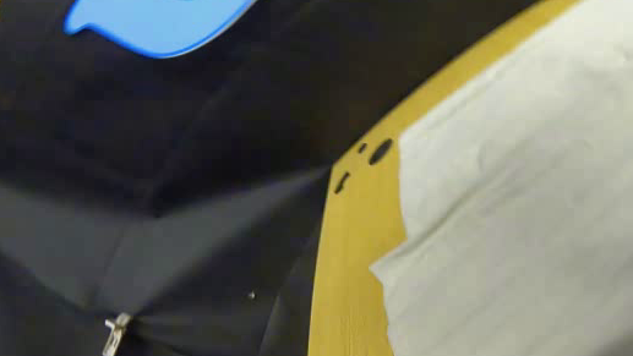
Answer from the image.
Of the spot at pixel x=562, y=196 and the spot at pixel x=260, y=85, which sits deeper in the scene? Answer in a sentence.
Answer: For the spot at pixel x=562, y=196 versus the spot at pixel x=260, y=85, the deeper object is the spot at pixel x=260, y=85.
What is the distance between the camera and the spot at pixel x=552, y=256? I need it in metres. Round it. Answer in a sentence.
Answer: The image puts the spot at pixel x=552, y=256 at a depth of 0.20 meters.
So how far is the spot at pixel x=260, y=85 from the spot at pixel x=250, y=326? I need it in metres. Round it. Answer in a sentence.
Answer: Between the spot at pixel x=260, y=85 and the spot at pixel x=250, y=326, the distance is 0.47 meters.
For the log: distance between the spot at pixel x=552, y=256 and the spot at pixel x=562, y=196? I need it in metres. Round it. Answer in a sentence.
Answer: The real-world distance between the spot at pixel x=552, y=256 and the spot at pixel x=562, y=196 is approximately 0.05 meters.
Tell me if the spot at pixel x=338, y=42 is nearer to the camera than 0.7 meters.
Answer: yes
What's the camera's distance to the spot at pixel x=247, y=212? I need it in metres. Round it. Answer in a sentence.
Answer: In this image, the depth of the spot at pixel x=247, y=212 is roughly 0.74 meters.
Of the spot at pixel x=250, y=326 and the spot at pixel x=348, y=264, which has the smaller depth? Answer in a sentence.
Answer: Between the spot at pixel x=250, y=326 and the spot at pixel x=348, y=264, the one closer to the camera is the spot at pixel x=348, y=264.
